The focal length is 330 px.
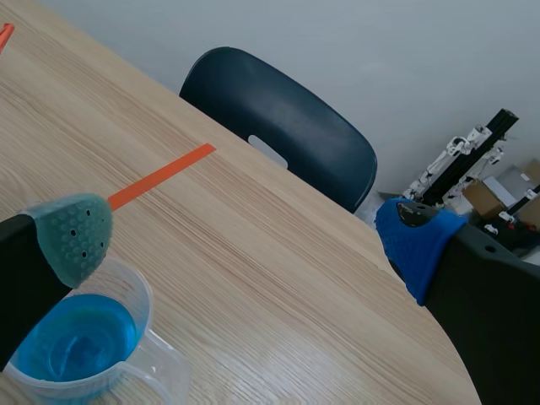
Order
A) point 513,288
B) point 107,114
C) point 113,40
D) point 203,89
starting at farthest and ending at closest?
point 113,40, point 203,89, point 107,114, point 513,288

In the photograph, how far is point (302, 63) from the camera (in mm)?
1247

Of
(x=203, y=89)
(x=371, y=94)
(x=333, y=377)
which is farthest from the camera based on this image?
(x=371, y=94)

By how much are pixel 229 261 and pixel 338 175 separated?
0.966 ft

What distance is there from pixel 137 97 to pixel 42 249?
0.540 metres

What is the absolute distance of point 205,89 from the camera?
68.5cm

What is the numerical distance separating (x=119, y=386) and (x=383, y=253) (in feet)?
1.310

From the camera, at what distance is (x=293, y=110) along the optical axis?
652 millimetres

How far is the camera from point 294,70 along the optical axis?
49.75 inches

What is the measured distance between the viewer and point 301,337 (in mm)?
373

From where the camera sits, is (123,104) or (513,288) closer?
(513,288)

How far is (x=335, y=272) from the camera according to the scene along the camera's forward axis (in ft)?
1.509

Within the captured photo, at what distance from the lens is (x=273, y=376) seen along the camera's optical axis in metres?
0.332

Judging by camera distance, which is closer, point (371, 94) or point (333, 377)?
point (333, 377)

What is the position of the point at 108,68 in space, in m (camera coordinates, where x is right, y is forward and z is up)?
(-0.298, 0.583, 0.236)

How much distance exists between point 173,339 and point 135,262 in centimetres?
9.4

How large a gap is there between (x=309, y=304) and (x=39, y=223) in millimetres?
361

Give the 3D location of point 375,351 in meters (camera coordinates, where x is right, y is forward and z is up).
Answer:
(0.122, 0.397, -0.182)

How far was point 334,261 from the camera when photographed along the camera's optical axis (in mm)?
474

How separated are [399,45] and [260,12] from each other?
0.535m

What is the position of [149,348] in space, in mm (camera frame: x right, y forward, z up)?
(-88, 230, -104)

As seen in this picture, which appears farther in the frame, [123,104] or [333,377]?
[123,104]

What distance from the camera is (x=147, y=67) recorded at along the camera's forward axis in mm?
1179
